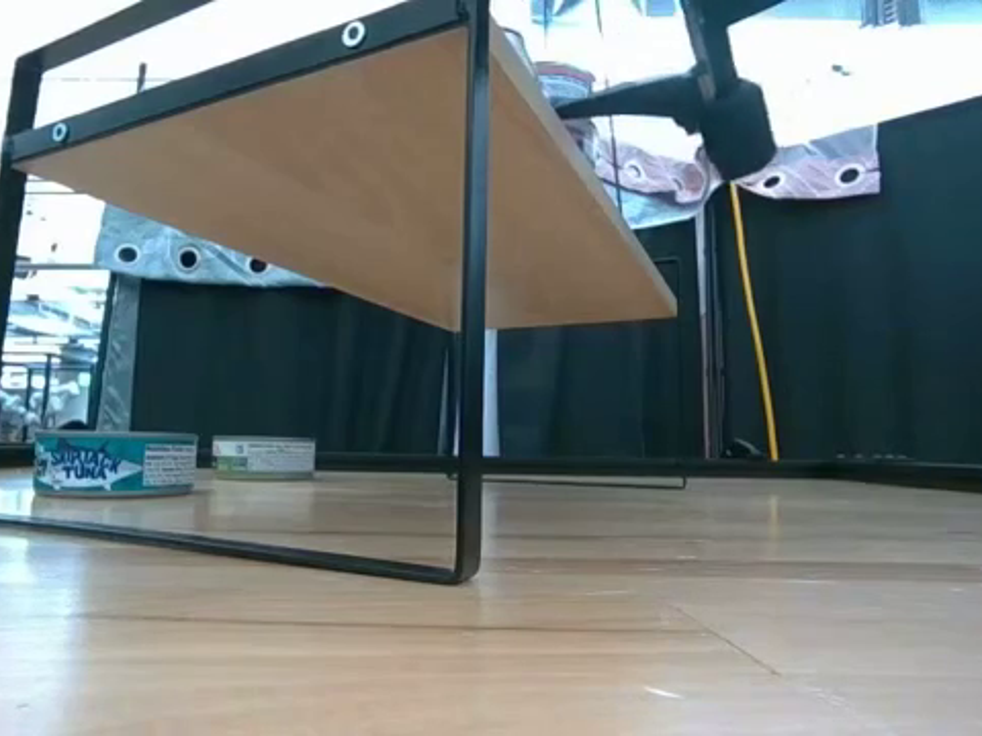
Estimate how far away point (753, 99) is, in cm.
30.2
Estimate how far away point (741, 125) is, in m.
0.30
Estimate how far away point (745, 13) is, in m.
0.30
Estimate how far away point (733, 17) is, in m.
0.29
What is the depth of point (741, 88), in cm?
30.8
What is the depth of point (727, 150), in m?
0.31
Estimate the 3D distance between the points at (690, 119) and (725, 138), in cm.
1.8
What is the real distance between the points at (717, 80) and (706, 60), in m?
0.01
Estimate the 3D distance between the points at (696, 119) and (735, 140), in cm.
2.4
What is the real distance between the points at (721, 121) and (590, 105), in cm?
6.2
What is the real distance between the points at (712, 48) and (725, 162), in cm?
5.5
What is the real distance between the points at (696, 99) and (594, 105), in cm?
4.7
